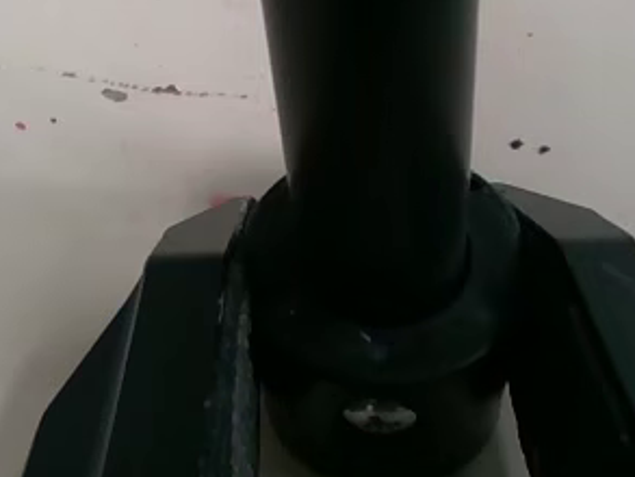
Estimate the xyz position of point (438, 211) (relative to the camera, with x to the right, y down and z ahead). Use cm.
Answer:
(1.0, -0.2, 7.3)

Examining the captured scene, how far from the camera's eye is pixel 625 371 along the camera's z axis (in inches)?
2.56

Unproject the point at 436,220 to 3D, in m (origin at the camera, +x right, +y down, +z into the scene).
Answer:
(0.010, -0.002, 0.074)

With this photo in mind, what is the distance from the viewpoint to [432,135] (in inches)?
2.67

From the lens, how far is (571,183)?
0.131m

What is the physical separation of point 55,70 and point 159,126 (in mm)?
24

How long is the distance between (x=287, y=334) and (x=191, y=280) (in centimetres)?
1.1

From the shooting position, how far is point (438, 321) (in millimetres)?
79

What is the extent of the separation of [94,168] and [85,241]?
0.046ft

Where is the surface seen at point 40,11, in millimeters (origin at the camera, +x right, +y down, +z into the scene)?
(-52, -42, 154)

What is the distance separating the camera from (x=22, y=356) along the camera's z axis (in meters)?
0.112

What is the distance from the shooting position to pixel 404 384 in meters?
0.077

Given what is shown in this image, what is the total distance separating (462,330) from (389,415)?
0.010m

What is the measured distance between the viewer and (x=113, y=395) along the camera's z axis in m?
0.067

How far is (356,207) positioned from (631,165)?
0.076 m

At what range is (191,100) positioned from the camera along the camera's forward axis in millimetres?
139

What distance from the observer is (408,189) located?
71 millimetres
